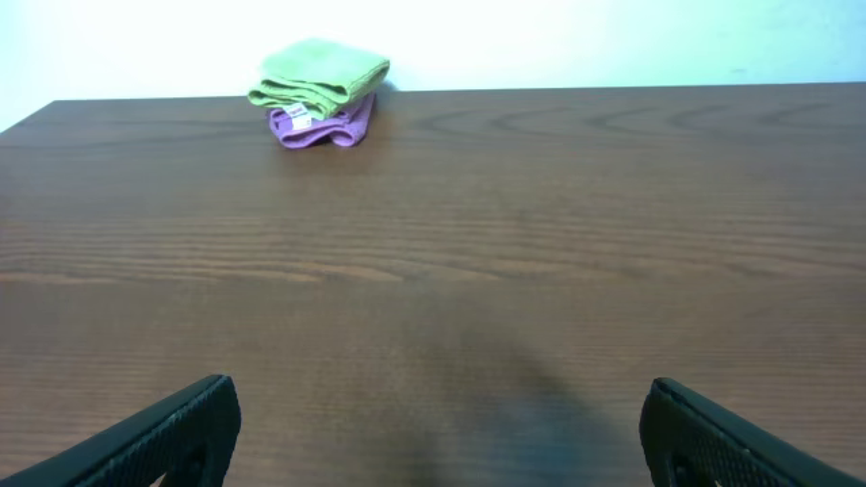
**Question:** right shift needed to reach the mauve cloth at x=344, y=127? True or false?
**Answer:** False

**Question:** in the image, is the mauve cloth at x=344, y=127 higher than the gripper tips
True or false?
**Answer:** True

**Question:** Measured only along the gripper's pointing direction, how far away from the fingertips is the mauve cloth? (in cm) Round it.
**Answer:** 40 centimetres

